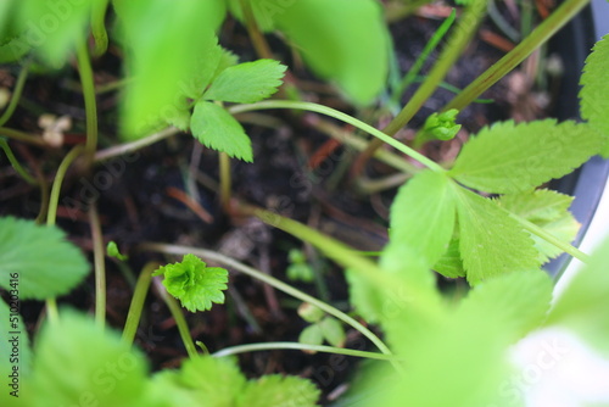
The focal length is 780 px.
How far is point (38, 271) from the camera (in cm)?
19.6
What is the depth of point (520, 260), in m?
0.19
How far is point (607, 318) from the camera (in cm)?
15.2
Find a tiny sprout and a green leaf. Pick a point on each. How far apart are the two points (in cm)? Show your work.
Tiny sprout: pixel (194, 283), depth ≈ 20.7 cm
Green leaf: pixel (524, 155), depth ≈ 19.8 cm
Difference across the image ≈ 9.1 cm
Depth difference = 20.7 − 19.8 = 0.9 cm
Total distance = √(difference across the image² + depth difference²) = √(9.1² + 0.9²) = 9.1 cm
